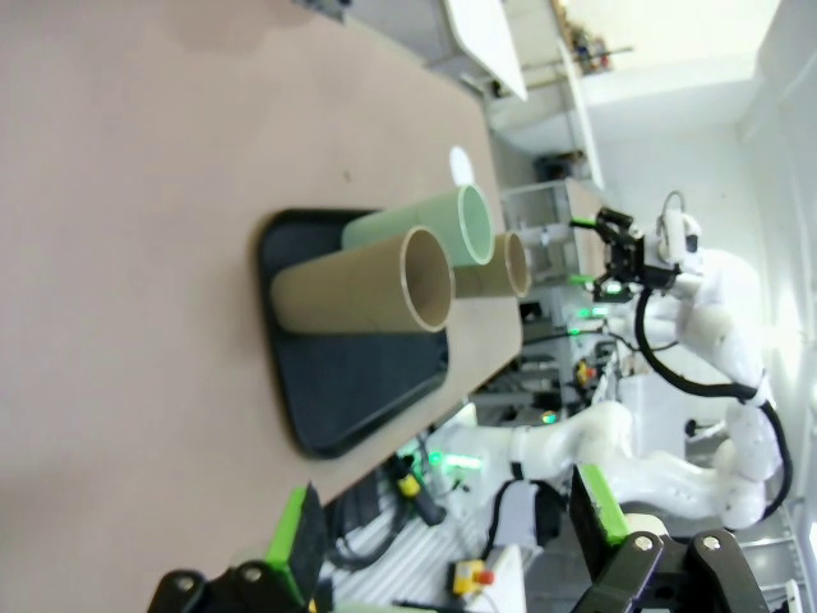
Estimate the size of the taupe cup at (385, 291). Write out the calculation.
True size ≈ 16.6 cm
Endpoints: (281, 325), (451, 271)
Apparent size = √((451 − 281)² + (325 − 271)²) = 178 px
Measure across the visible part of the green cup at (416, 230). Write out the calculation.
True size ≈ 17.3 cm
Endpoints: (341, 239), (490, 222)
Apparent size = √((490 − 341)² + (239 − 222)²) = 150 px
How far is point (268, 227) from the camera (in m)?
0.429
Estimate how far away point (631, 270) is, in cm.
64.1
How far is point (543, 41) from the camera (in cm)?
320.6
